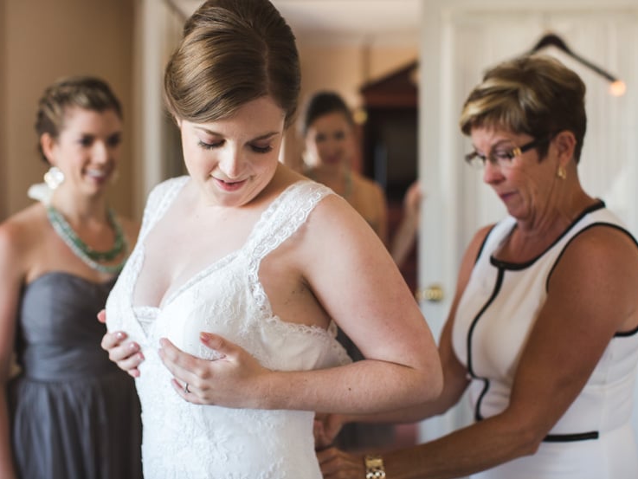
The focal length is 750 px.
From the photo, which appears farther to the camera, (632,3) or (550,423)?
(632,3)

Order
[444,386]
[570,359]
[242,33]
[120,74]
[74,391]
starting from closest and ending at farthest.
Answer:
[242,33] < [570,359] < [444,386] < [74,391] < [120,74]

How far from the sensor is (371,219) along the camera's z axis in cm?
307

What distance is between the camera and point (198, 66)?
1.01m

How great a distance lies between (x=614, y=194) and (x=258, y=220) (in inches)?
73.5

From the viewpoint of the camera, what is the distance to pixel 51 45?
2.60 meters

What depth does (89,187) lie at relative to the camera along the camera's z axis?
2091 millimetres

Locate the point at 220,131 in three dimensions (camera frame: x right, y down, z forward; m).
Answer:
(-0.14, -0.15, 1.03)

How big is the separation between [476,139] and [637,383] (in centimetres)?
156

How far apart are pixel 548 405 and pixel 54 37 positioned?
2115 mm

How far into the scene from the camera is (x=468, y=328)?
151cm

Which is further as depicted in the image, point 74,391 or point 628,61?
point 628,61

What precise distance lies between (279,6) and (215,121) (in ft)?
13.9

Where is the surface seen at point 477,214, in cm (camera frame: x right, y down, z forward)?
(56, -9, 265)

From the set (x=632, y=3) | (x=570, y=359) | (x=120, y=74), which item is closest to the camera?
(x=570, y=359)

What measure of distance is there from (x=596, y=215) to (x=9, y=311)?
143 centimetres

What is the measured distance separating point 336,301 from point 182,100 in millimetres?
351

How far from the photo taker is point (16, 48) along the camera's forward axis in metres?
2.39

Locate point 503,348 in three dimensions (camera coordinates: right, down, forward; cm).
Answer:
(35, 21, 142)

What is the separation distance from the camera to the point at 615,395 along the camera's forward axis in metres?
1.37

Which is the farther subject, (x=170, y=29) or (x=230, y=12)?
(x=170, y=29)

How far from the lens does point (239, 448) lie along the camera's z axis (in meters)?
1.12

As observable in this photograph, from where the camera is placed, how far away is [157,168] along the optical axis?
113 inches
